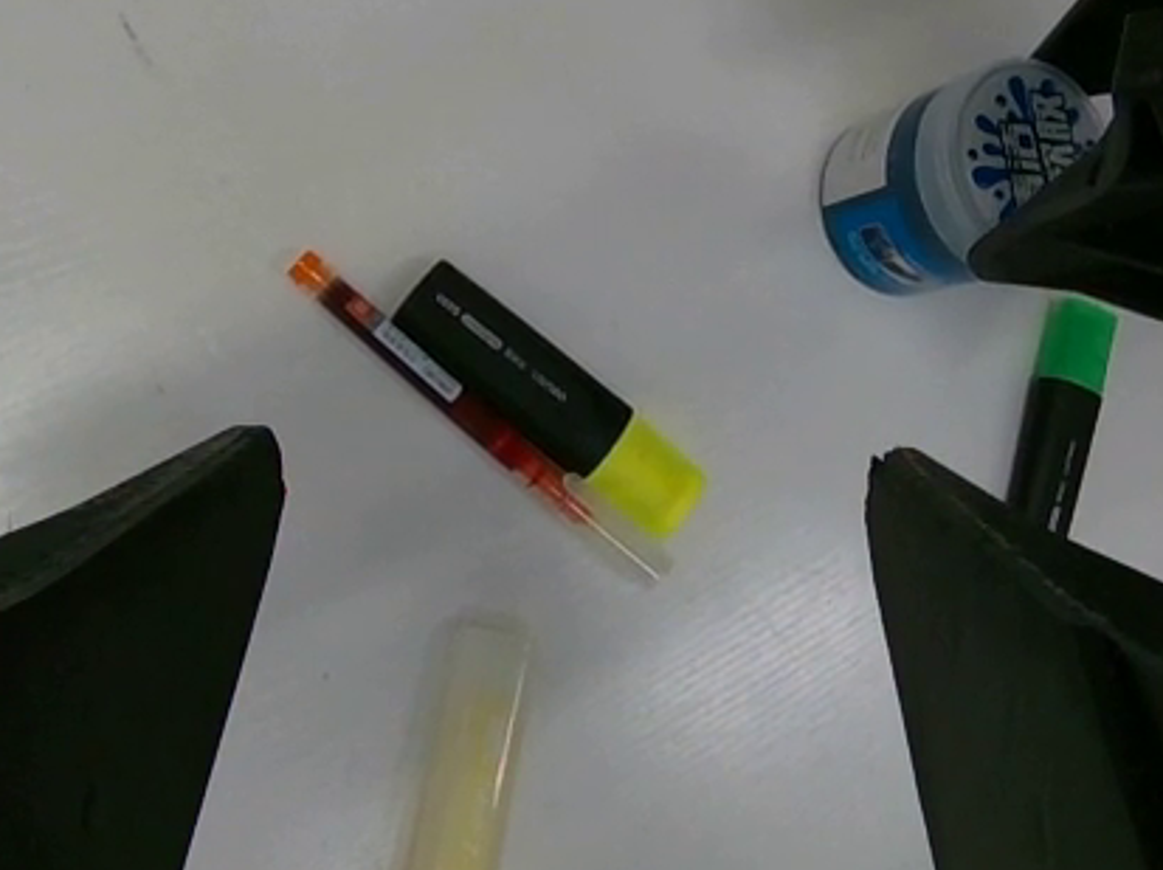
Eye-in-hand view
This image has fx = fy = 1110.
Could you tell me the width of the yellow cap seen at (x=646, y=477)?
~3.2 cm.
Is the yellow cap seen at (x=646, y=477) or is the green cap seen at (x=1077, y=328) the farther one from the camera?
The green cap.
